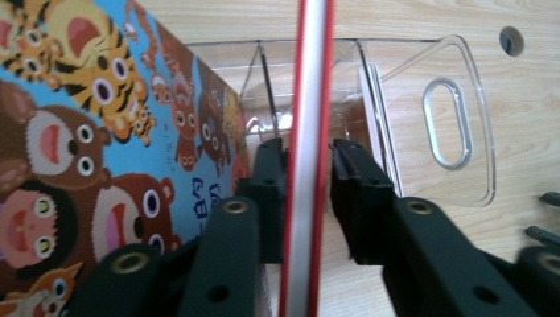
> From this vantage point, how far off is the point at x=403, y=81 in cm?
30.9 centimeters
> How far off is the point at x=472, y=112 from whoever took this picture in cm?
22.2 centimeters
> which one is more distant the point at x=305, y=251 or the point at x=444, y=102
The point at x=444, y=102
